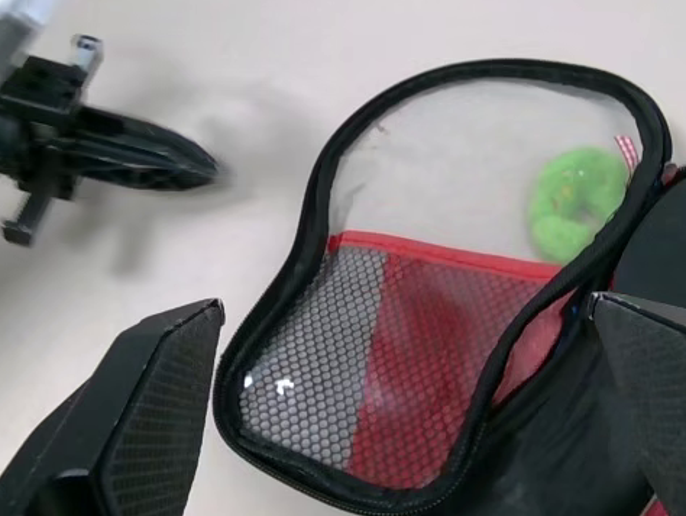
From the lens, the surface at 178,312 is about 9.3 centimetres away.
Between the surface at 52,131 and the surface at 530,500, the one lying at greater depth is the surface at 52,131.
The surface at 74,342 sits 29.4 centimetres from the camera.
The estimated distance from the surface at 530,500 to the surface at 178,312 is 15.8 centimetres.
